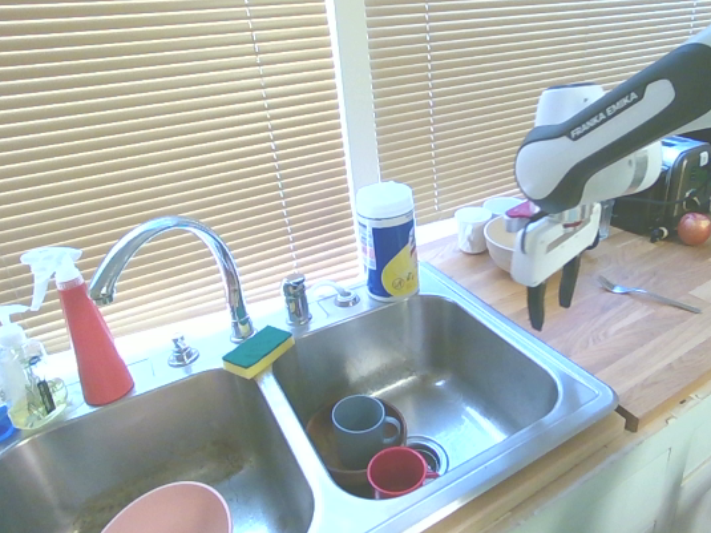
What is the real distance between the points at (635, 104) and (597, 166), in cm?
7.8
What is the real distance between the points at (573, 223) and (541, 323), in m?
0.160
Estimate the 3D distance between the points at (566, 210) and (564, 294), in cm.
19.2
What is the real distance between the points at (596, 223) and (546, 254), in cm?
16.2
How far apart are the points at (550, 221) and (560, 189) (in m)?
0.155
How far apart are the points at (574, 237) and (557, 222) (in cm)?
7.1
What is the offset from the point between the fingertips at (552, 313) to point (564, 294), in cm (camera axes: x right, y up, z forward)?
2.6, 2.6, 2.4
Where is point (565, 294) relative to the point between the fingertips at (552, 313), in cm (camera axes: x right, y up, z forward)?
2.7, 2.6, 2.2
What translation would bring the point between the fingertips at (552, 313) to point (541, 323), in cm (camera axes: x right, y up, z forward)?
-2.6, -0.9, -4.0
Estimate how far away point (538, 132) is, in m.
0.585
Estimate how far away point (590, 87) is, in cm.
65.7
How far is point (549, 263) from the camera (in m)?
0.717
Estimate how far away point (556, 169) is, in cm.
56.1
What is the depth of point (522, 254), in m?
0.701
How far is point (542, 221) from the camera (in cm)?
70.4
